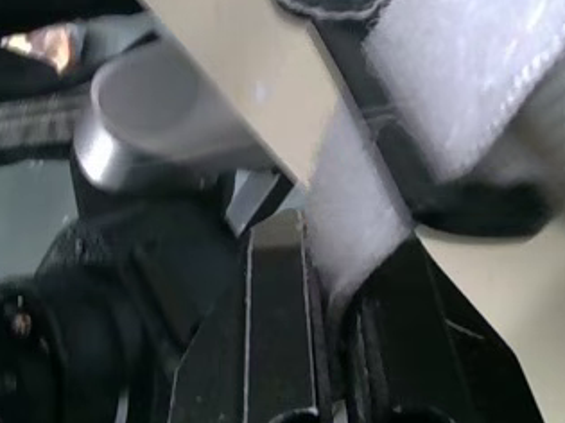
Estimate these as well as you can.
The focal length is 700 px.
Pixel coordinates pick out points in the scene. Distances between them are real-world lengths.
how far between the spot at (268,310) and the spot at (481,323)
~0.02 m
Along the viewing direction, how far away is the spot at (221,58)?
Roughly 0.18 m from the viewpoint.
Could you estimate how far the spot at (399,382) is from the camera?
The spot at (399,382) sits about 0.06 m away.
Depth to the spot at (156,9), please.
About 0.19 m from the camera.
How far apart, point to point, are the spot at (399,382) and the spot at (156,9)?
Looks like 0.15 m.
